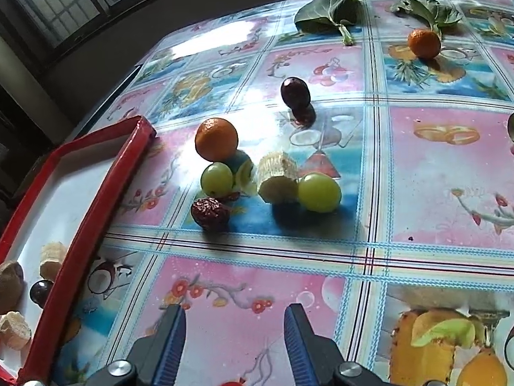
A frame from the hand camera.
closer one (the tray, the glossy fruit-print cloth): The glossy fruit-print cloth
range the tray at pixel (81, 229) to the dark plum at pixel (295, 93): 20.9 cm
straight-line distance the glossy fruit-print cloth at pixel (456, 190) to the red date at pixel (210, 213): 15.8 cm
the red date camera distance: 19.1 cm
